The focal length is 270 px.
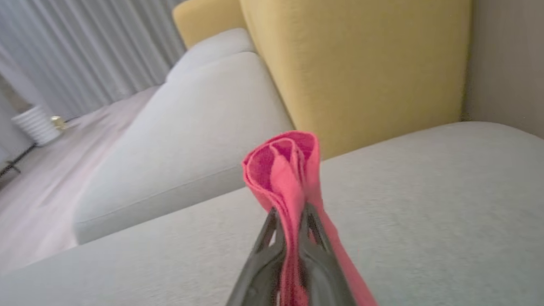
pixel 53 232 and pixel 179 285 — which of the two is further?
pixel 53 232

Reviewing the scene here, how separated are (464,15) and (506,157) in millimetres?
246

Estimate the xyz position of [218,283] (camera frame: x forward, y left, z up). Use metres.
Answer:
(0.262, 0.055, -0.134)

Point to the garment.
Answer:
[283, 158]

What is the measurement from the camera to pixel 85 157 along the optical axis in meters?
2.12

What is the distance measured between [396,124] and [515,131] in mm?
178

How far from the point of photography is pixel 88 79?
3.51 meters

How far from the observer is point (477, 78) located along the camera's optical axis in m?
0.46

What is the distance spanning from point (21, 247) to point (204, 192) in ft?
4.52

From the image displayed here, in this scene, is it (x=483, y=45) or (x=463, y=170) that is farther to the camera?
(x=483, y=45)

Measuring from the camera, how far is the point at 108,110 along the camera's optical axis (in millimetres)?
3404

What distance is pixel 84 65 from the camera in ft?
11.27

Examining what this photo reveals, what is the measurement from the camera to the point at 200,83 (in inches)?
42.94

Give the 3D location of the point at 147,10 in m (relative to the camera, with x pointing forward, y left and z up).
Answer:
(3.289, 1.400, 1.594)

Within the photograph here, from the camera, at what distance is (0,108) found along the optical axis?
9.339 ft

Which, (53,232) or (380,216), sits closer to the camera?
(380,216)

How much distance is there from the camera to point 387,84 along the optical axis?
448mm

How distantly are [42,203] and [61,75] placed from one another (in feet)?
7.95
